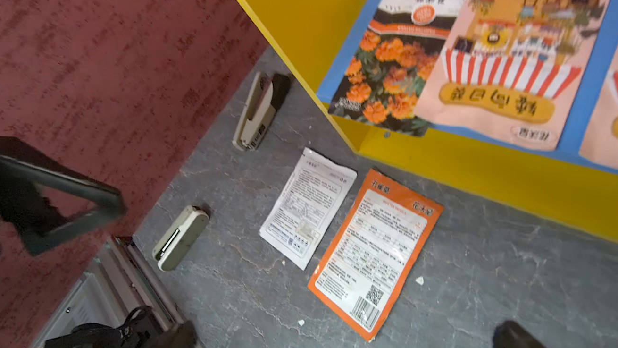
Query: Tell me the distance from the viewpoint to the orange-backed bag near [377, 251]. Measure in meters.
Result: 0.397 m
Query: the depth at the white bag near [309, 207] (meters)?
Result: 0.467 m
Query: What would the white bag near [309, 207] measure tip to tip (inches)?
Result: 5.7 in
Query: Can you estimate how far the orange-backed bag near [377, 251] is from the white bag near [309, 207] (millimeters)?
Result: 123 mm
